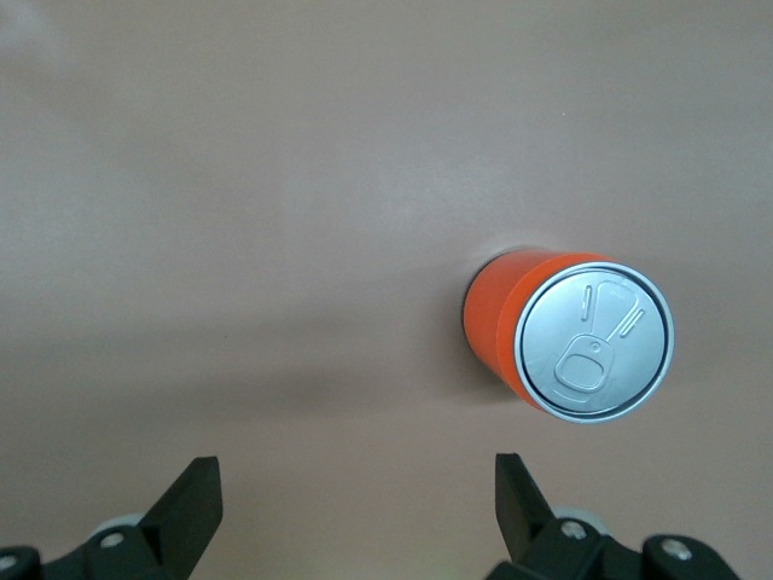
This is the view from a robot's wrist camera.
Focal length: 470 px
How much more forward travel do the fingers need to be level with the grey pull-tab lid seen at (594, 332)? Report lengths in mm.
That'd be 295 millimetres.
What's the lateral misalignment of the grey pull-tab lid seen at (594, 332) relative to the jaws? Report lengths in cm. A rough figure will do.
22 centimetres to the right, roughly.
